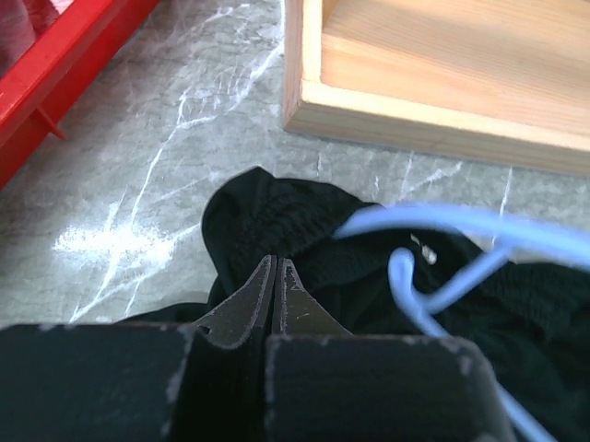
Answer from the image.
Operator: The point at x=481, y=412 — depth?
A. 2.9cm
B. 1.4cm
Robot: A
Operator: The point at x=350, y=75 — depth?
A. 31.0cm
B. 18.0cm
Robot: A
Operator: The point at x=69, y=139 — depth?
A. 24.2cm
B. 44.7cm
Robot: A
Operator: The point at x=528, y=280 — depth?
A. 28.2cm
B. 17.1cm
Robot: A
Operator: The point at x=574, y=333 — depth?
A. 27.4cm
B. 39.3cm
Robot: A
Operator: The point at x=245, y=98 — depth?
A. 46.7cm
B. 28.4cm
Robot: B
